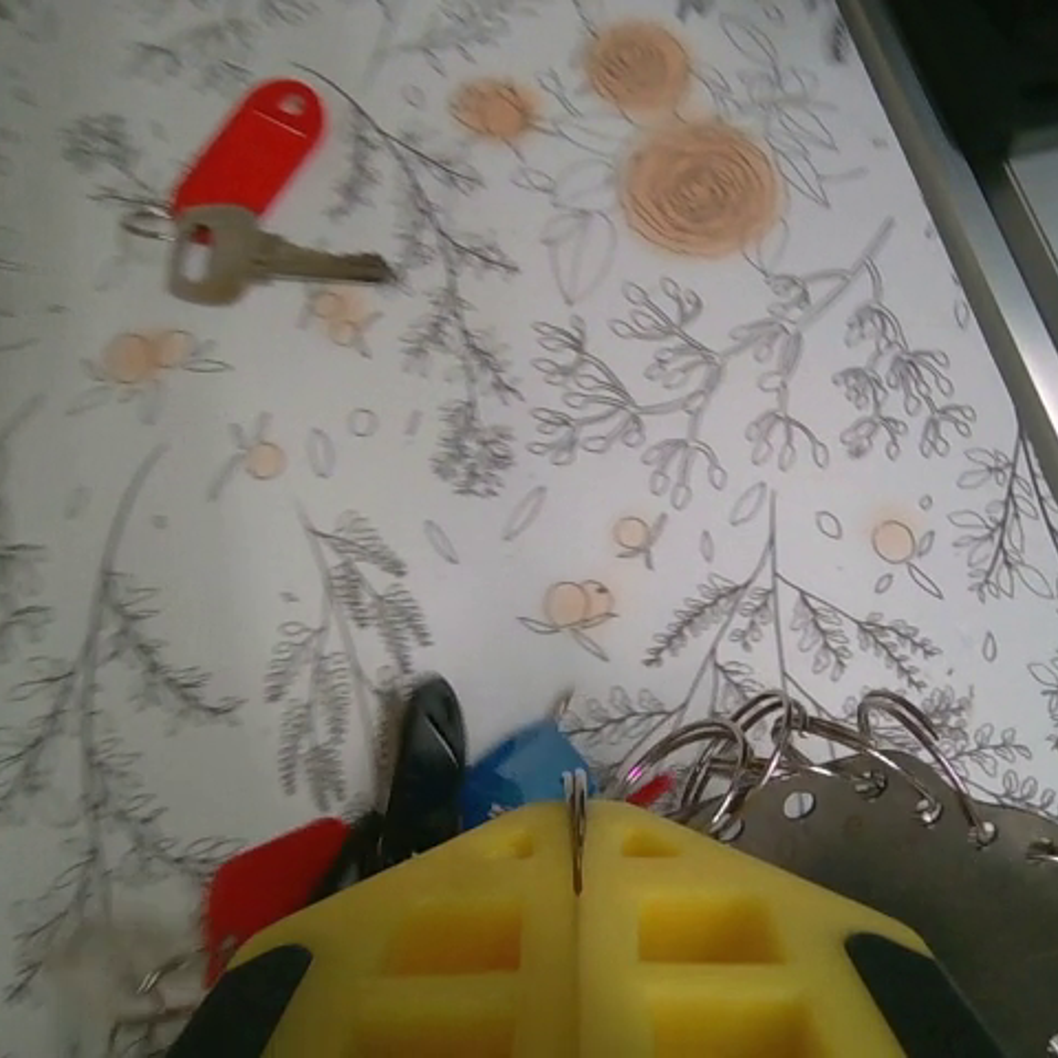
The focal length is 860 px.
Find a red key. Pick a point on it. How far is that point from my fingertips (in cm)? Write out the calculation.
Where the fingertips would meet: at (577, 844), depth ≈ 9.4 cm
Red key: at (272, 880), depth ≈ 16.1 cm
Forward = object depth - fingertip depth = 16.1 - 9.4 = 6.7 cm
Right of the fingertips ≈ -5.6 cm
Down from the fingertips ≈ 3.2 cm
Distance = √(forward² + right² + down²) = √(6.7² + (-5.6)² + 3.2²) = 9.3 cm
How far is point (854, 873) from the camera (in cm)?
13.7
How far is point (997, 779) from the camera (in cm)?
16.5
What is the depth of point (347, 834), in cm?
16.4
